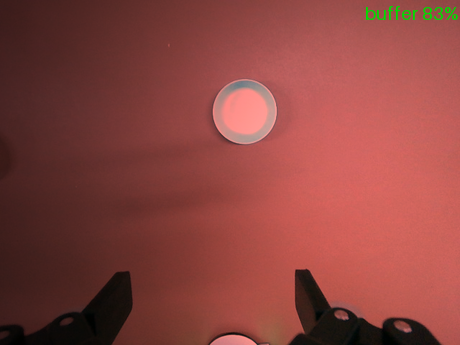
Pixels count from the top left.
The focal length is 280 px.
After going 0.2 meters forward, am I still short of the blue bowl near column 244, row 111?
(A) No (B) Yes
B
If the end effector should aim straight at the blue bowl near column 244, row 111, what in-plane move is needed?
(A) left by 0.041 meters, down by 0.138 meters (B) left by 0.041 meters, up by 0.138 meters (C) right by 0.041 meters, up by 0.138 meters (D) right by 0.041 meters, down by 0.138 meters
C
